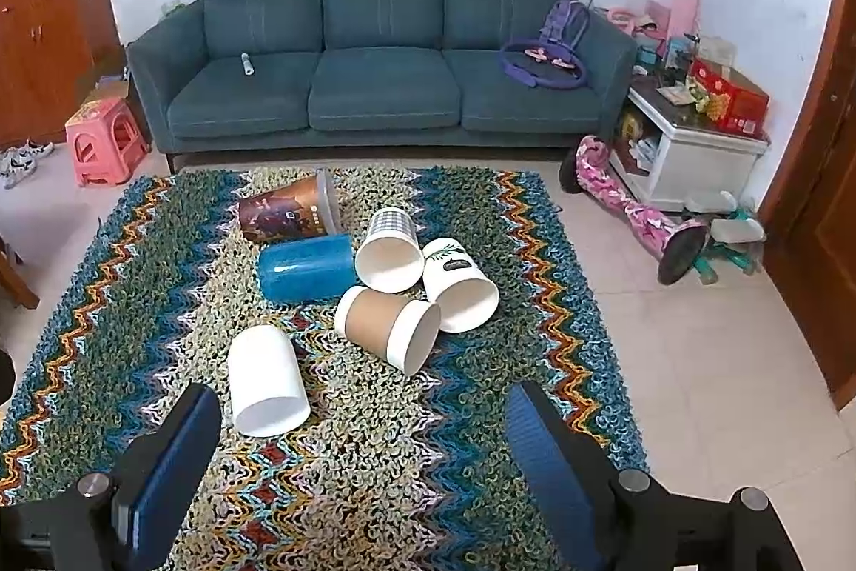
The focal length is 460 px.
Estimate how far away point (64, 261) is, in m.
1.533
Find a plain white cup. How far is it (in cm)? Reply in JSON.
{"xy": [269, 403], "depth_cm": 35.0}
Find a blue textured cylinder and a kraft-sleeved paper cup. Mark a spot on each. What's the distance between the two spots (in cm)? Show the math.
Blue textured cylinder: at (311, 269), depth ≈ 46.4 cm
Kraft-sleeved paper cup: at (393, 326), depth ≈ 39.1 cm
Difference across the image ≈ 9.3 cm
Depth difference = 46.4 − 39.1 = 7.3 cm
Total distance = √(difference across the image² + depth difference²) = √(9.3² + 7.3²) = 11.8 cm
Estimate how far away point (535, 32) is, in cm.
180.4
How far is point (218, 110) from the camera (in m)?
1.610
